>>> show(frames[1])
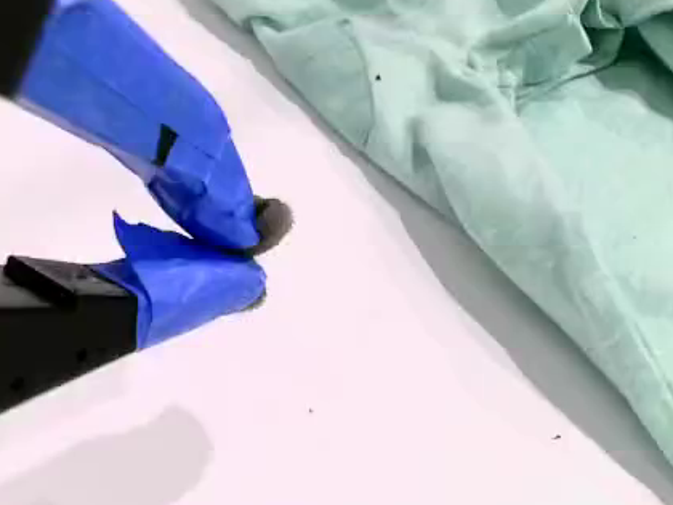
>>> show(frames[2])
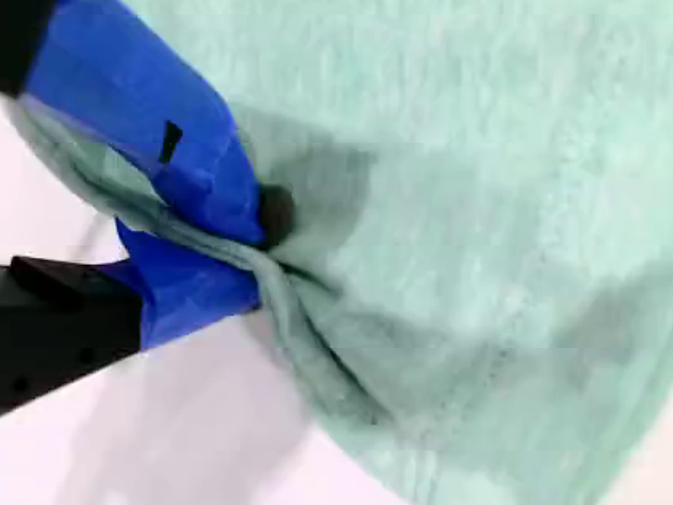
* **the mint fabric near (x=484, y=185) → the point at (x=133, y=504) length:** 5.1 inches
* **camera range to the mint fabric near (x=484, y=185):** 4.2 inches
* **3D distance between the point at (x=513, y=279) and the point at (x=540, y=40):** 1.5 inches
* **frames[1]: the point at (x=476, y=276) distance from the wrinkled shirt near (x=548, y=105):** 3.1 inches
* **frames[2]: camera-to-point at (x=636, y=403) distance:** 3.9 inches
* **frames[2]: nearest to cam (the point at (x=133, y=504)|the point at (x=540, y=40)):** The point at (x=540, y=40)
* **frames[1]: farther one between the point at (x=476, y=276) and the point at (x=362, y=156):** The point at (x=362, y=156)
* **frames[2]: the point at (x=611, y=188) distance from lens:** 3.9 inches
